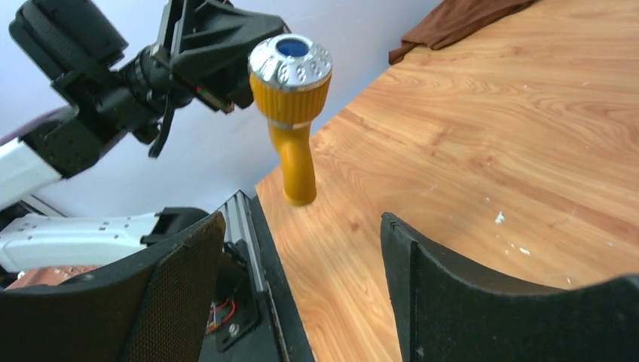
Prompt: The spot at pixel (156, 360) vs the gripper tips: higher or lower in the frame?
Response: Lower.

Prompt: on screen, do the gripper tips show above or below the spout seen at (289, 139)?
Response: Below.

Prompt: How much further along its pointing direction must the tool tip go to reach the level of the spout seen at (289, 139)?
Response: Approximately 4.5 cm.

